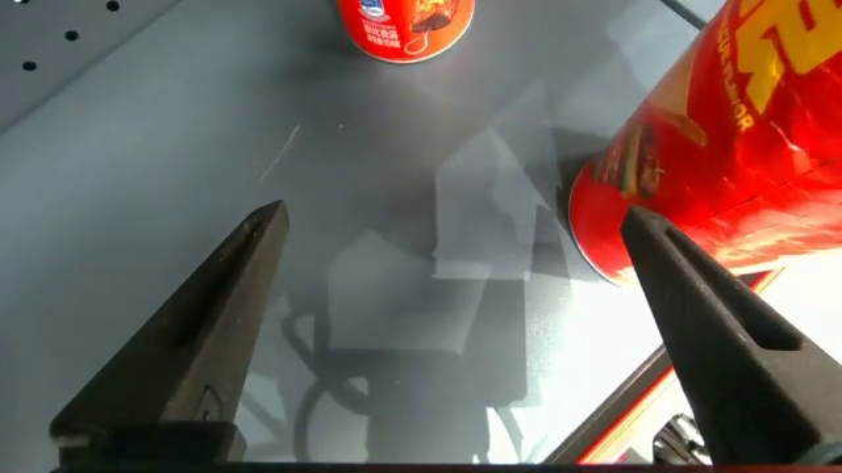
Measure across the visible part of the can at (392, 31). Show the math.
Actual size ≈ 5.3 cm
Endpoints: (347, 31), (465, 31)
Apparent size = 465 - 347 = 118 px
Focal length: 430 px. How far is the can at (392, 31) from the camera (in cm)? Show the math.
Distance from the camera = focal length * actual size / apparent size = 430 * 5.3 / 118 = 19.3 cm
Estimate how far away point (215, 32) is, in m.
0.200
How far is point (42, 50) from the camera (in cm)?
18.9
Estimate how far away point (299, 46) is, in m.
0.195
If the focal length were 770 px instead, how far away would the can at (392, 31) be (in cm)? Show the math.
Distance from the camera = focal length * actual size / apparent size = 770 * 5.3 / 118 = 34.6 cm
